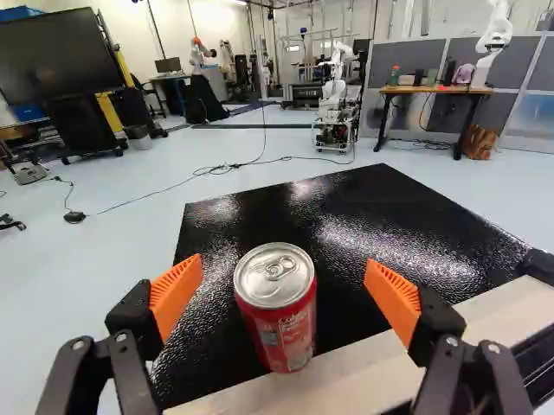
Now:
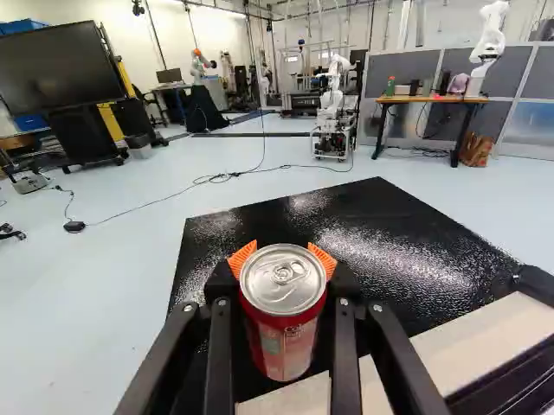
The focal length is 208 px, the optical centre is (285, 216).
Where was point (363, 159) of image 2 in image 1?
[364, 151]
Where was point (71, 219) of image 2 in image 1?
[71, 209]
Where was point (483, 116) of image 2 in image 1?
[488, 108]
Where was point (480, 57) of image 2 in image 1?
[487, 46]
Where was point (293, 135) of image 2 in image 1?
[294, 126]
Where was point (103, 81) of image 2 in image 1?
[101, 70]
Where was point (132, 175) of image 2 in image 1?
[132, 166]
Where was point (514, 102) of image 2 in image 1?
[520, 94]
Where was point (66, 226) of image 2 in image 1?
[66, 217]
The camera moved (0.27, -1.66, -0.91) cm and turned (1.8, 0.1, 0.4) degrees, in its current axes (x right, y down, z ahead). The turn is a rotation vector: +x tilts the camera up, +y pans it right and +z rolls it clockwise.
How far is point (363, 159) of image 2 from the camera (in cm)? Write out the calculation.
Match in image 1: (364, 151)
Lens distortion: small
With the camera's turn undone = (364, 151) rotated by (-1.8, -0.1, -0.4) degrees = (362, 158)
Parallax in x = 362 - 363 = -1 px, too small to triangulate
Estimated depth ≈ 286.6 cm
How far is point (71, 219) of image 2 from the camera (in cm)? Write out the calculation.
Match in image 1: (71, 209)
Lens distortion: small
With the camera's turn undone = (71, 209) rotated by (-1.8, -0.1, -0.4) degrees = (70, 217)
Parallax in y = 217 - 219 = -2 px, too small to triangulate
Estimated depth ≈ 205.9 cm
